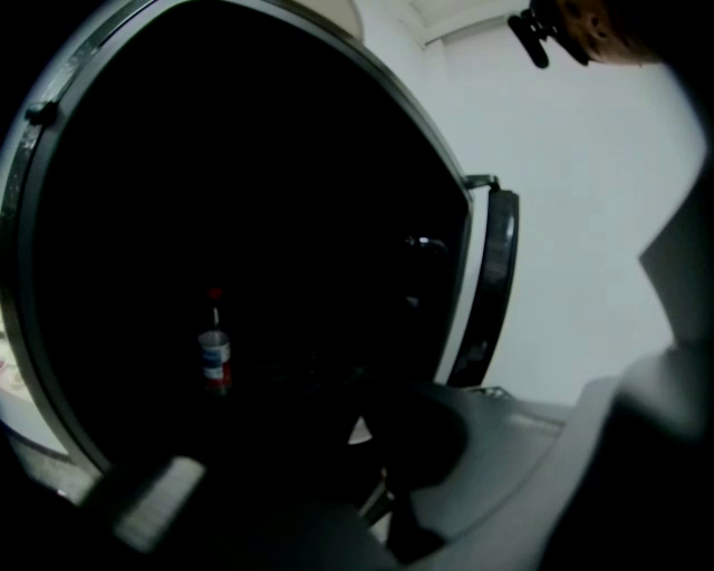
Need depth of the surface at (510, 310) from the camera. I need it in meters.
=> 0.428 meters.
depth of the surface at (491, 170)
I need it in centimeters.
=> 45.3 centimeters.
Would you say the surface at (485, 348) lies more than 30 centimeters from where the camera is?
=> No.
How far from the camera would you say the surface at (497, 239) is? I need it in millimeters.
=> 181 millimeters.
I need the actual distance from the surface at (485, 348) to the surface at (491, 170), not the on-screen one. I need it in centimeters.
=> 66.0 centimeters.
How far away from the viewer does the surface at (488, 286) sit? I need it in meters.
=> 0.188 meters.
